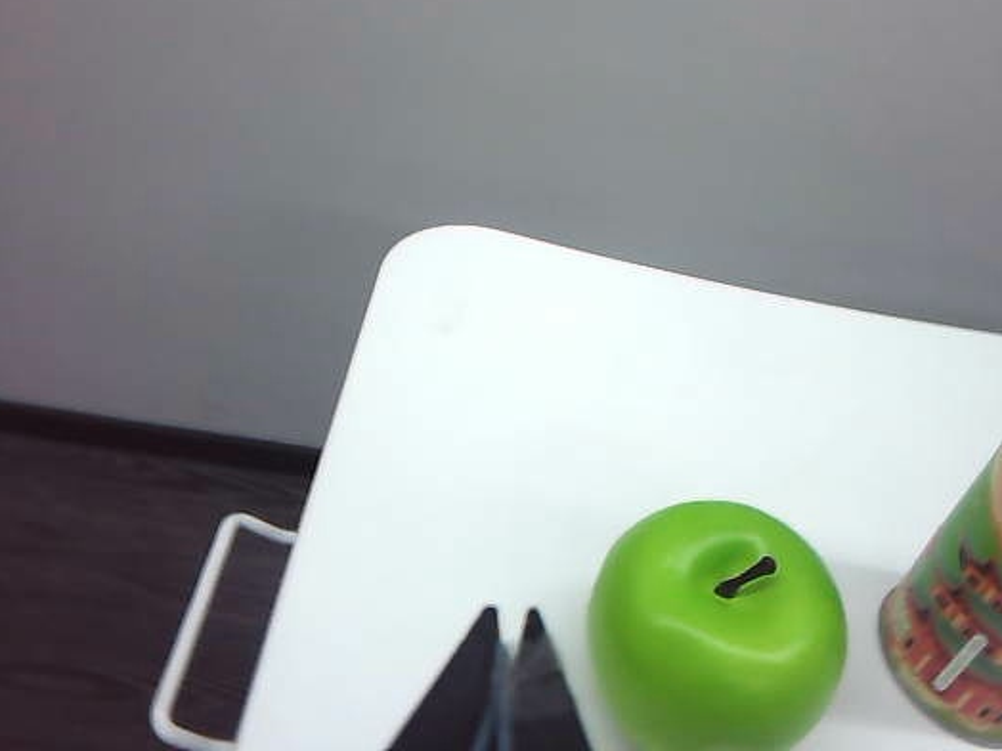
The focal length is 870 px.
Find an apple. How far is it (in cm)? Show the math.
Position in the image: (718, 627)
Opposite edges: (588, 625), (844, 625)
Apparent span = 844 − 588 = 256 px
Actual span ≈ 7.7 cm
Depth = focal length × actual span / apparent span = 870 × 7.7 / 256 = 26.2 cm
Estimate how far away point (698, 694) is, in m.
0.24
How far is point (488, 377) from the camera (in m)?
0.40
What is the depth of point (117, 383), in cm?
104.5
